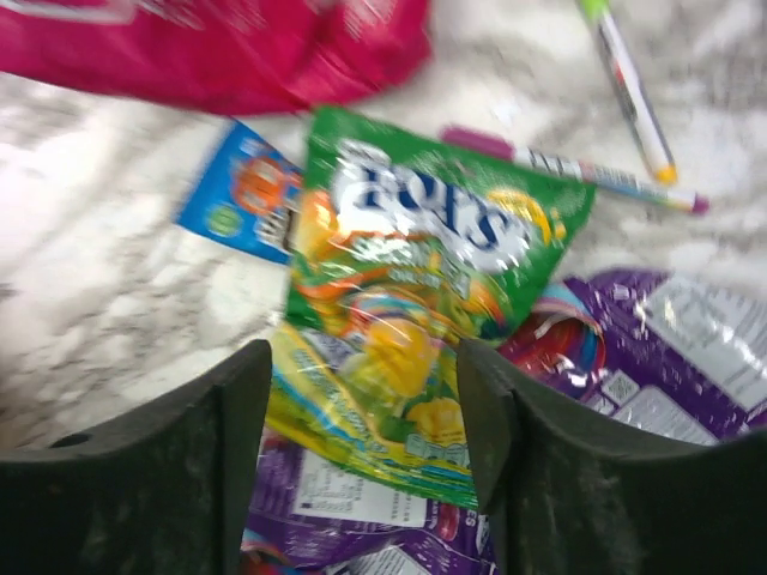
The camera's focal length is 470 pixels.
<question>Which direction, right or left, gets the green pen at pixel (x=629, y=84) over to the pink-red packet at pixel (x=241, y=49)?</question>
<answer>Left</answer>
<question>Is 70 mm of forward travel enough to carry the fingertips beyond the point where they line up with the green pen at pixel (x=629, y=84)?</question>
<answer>No</answer>
